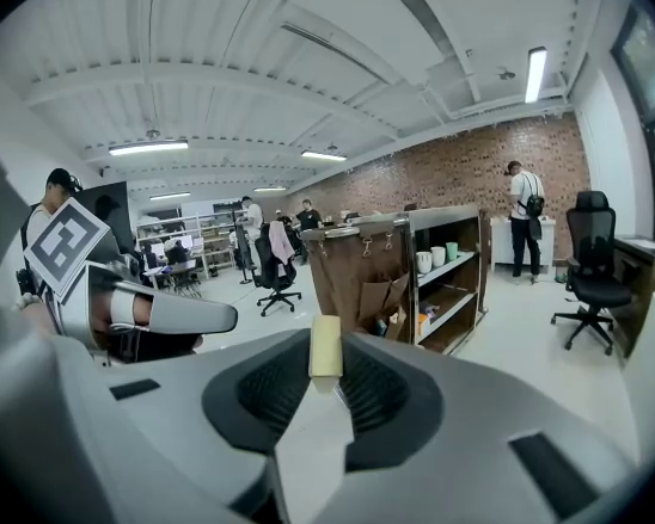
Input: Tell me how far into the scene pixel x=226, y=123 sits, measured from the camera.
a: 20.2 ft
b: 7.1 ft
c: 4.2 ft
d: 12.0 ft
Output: b: 7.1 ft
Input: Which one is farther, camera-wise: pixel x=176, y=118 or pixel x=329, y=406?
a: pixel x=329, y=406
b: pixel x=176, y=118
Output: b: pixel x=176, y=118
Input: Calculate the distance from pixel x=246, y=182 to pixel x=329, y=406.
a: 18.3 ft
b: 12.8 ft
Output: a: 18.3 ft
